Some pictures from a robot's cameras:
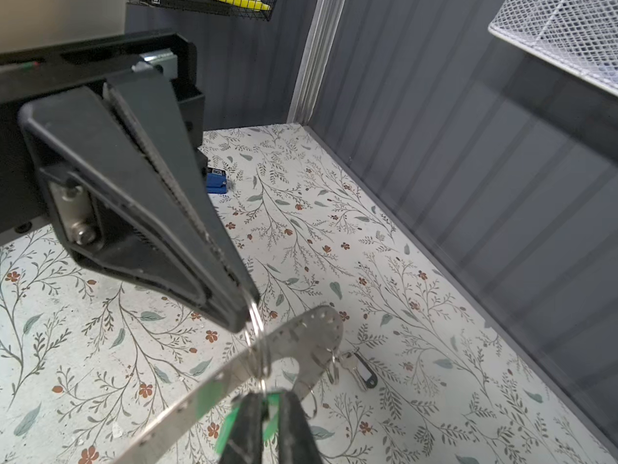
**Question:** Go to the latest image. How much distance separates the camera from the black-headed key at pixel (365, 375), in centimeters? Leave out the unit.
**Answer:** 45.9

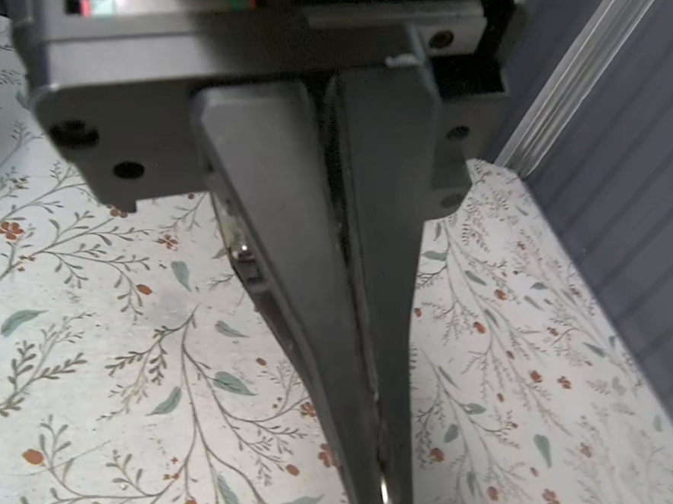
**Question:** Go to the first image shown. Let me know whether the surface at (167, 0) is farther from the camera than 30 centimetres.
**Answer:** yes

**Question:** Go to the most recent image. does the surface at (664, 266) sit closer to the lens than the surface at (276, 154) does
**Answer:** no

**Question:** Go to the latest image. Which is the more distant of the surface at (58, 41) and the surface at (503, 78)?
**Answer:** surface at (503, 78)

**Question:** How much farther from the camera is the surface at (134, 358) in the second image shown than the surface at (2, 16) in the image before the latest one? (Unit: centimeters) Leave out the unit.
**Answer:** 27.7

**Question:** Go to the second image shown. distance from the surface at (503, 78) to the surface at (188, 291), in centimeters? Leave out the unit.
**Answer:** 33.8

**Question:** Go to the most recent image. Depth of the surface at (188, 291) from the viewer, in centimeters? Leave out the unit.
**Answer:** 41.8

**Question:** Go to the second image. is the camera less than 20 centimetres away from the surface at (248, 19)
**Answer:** yes

